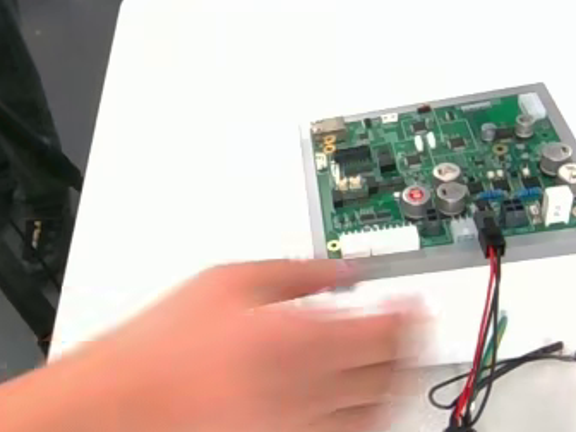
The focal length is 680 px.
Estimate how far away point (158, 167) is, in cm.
80.3
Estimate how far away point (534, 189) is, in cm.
46.6
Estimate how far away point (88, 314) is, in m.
0.67
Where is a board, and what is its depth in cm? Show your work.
Location: (357, 172)
Opposite edges: (319, 192), (540, 162)
Size in the image = √((540 - 319)² + (192 - 162)²) = 223 px
True size ≈ 15.8 cm
Distance from the camera = focal length · true size / size in the image = 680 · 15.8 / 223 = 48.2 cm
